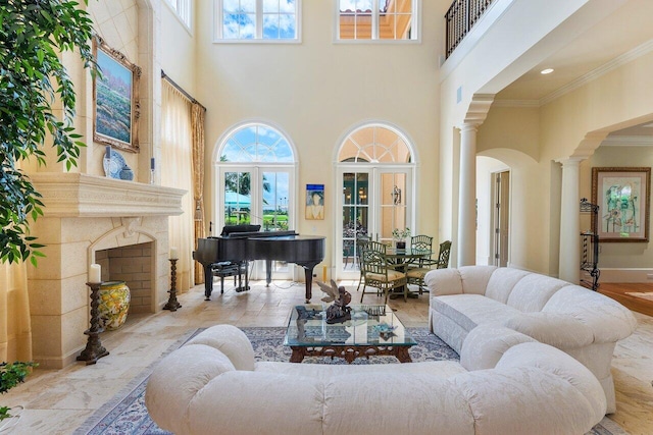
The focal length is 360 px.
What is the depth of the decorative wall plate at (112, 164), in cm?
424.6
